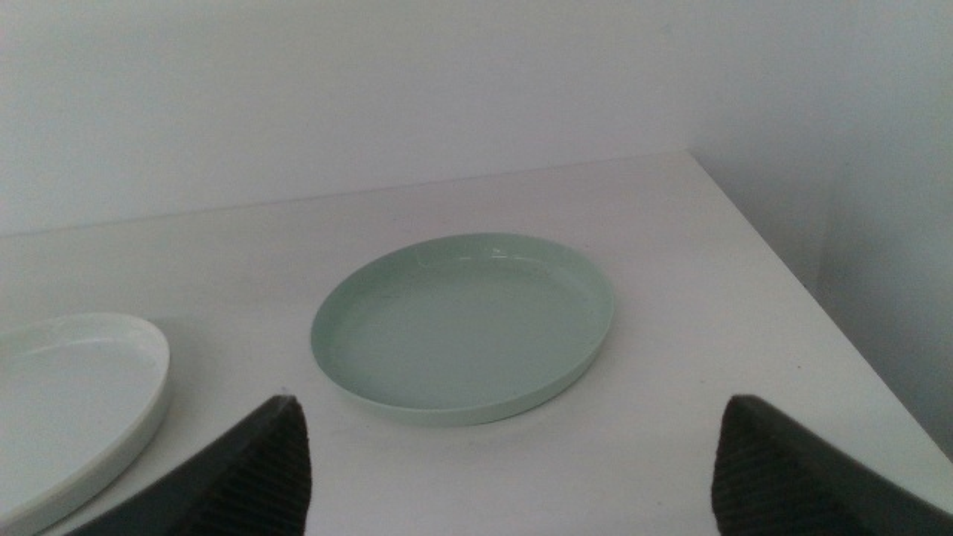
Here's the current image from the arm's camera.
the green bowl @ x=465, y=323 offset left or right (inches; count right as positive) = -0.6
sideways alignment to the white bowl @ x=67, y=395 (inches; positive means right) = -9.9
